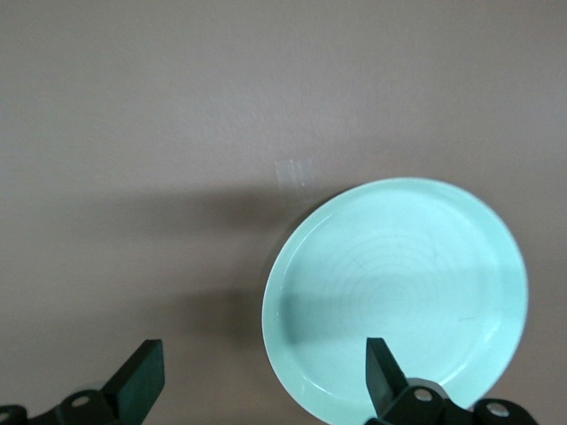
Input: Could you estimate how far the plate seen at x=395, y=297 is from the camera? In centimeters, please. A rough figure will do. Just the number.
Output: 25
Input: Please determine how far apart point x=294, y=398 and the plate seen at x=395, y=297 are. In centimeters, please. A rough figure will do. Just the number.
Output: 10
Input: Depth estimate for point x=294, y=398, please. In centimeters, please. A rough figure will do. Just the number.
Output: 24
Input: What is the true 3D distance from point x=207, y=133 to point x=252, y=144? In centimeters, please. A rough figure will do. Just the number.
Output: 3
